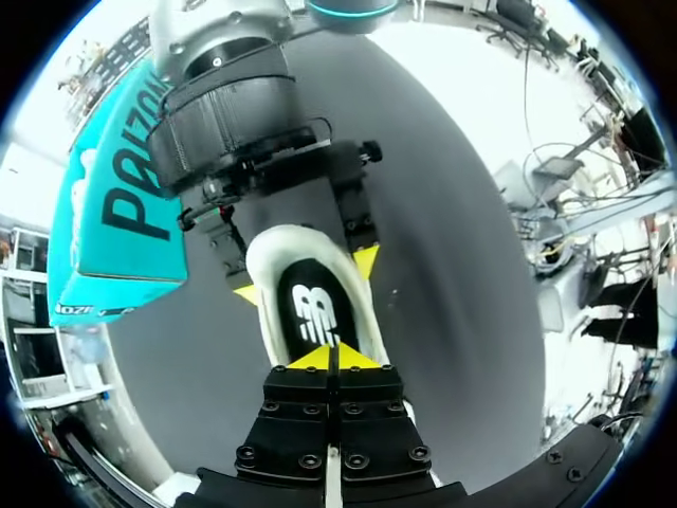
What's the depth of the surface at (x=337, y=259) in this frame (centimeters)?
Looks like 13.0 centimeters.
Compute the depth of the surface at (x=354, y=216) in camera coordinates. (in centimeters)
It's 14.8 centimeters away.
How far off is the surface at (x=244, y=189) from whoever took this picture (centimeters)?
Somewhere near 12.5 centimeters.
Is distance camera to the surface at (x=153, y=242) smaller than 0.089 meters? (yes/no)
no
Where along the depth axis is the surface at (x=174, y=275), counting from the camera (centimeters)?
21.1 centimeters, roughly.
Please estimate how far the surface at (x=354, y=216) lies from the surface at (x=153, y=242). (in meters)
Somewhere around 0.222 meters.
